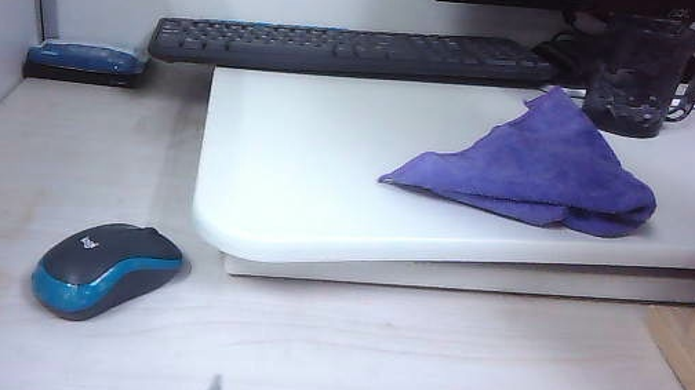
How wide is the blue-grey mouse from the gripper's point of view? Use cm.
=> 4.9
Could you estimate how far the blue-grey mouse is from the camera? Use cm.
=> 37.2
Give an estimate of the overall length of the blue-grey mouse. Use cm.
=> 8.8
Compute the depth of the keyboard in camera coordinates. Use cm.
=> 67.8
